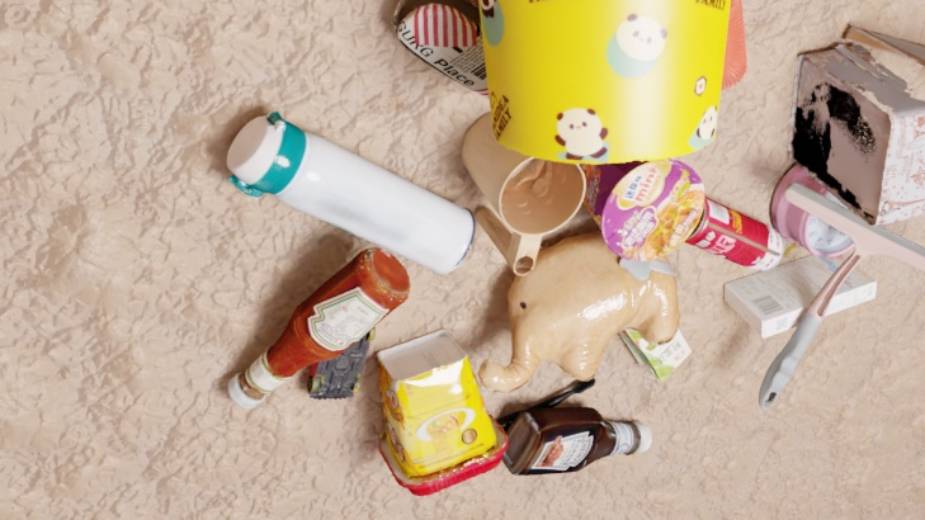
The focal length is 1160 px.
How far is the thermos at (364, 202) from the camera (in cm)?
101.9
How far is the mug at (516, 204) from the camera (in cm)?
107.3
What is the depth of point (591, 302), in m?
1.12
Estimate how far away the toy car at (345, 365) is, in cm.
110.9
